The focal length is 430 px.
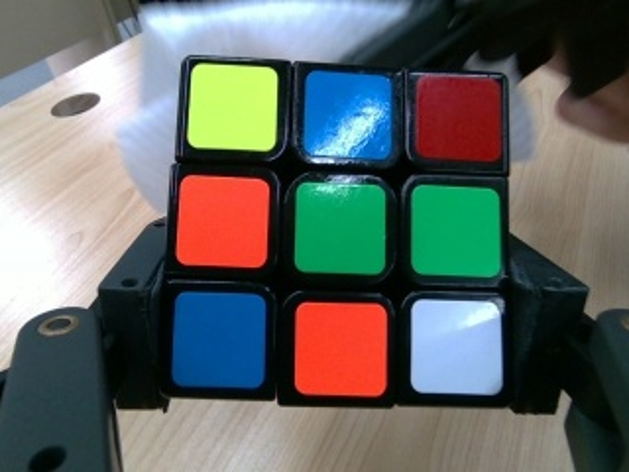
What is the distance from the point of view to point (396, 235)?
78mm

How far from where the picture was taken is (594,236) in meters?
0.239

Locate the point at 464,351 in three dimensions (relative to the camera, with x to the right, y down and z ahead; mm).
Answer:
(26, 20, 78)

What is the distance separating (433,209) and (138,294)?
54 mm

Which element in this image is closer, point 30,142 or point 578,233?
point 578,233

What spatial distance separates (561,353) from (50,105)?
0.481 meters

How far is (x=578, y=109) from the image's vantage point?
0.170 metres

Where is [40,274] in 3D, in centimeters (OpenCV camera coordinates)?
(-16.4, 2.3, 23.8)

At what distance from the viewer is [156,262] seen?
80 millimetres

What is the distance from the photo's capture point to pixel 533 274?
0.083 m

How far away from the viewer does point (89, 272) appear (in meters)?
0.238

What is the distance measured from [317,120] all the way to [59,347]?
0.057 meters

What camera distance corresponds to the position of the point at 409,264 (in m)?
0.079

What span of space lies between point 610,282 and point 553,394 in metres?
0.168

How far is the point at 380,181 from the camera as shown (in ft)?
0.257

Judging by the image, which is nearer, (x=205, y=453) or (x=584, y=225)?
(x=205, y=453)

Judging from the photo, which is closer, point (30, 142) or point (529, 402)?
point (529, 402)

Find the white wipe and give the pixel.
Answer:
[154, 148]
